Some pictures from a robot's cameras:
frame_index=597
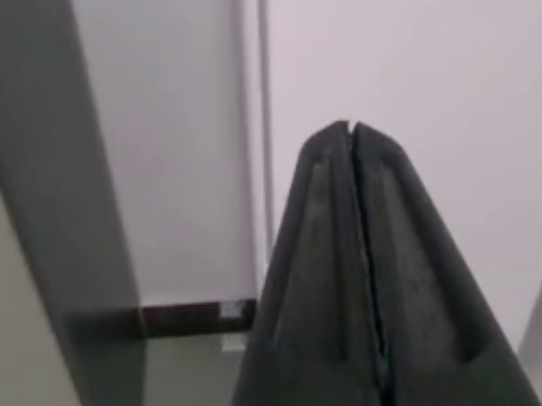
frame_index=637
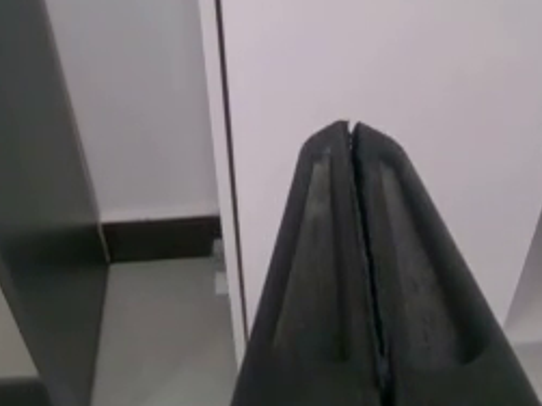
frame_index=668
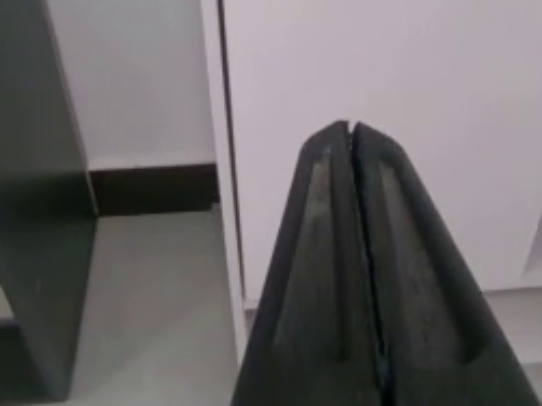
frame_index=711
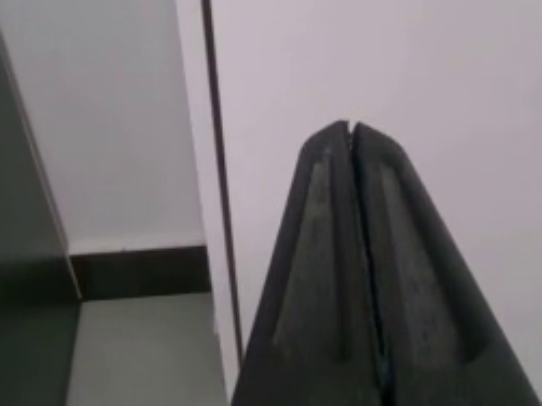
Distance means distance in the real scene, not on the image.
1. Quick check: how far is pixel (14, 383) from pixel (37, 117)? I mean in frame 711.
24 centimetres
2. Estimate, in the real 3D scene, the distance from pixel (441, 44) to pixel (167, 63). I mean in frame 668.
40 centimetres
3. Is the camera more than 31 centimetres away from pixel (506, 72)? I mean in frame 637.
yes
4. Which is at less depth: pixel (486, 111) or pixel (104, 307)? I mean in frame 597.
pixel (486, 111)
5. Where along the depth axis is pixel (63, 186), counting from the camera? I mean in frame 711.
73 centimetres
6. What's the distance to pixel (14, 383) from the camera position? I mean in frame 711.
59 centimetres
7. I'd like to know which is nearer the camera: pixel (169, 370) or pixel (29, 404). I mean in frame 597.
pixel (29, 404)
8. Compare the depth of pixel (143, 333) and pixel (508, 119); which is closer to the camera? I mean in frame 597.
pixel (508, 119)
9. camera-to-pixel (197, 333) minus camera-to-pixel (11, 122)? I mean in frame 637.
27 centimetres
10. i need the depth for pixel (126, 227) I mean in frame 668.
89 centimetres
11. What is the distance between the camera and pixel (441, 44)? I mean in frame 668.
49 centimetres
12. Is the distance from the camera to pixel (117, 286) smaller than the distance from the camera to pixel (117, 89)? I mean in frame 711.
no
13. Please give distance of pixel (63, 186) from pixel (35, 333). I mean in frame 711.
15 centimetres
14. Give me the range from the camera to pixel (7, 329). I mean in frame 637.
65 centimetres
